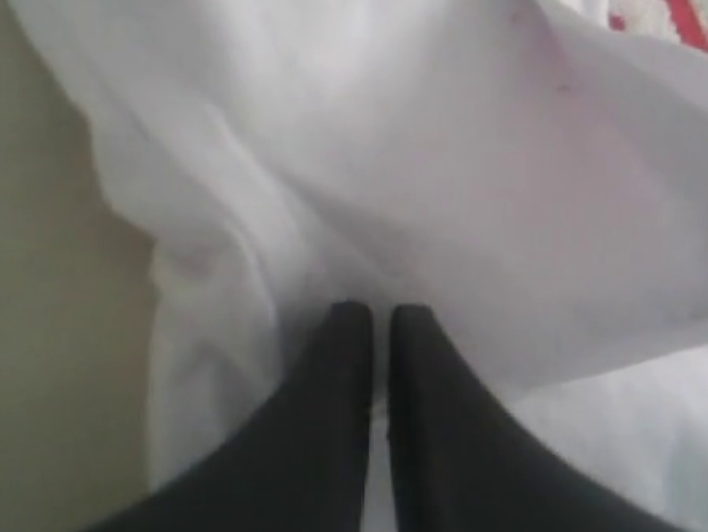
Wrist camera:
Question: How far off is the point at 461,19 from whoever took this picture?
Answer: Roughly 14.5 cm

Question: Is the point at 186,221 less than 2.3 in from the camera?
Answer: No

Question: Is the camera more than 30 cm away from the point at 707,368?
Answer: No

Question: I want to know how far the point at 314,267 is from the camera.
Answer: Roughly 13.1 cm

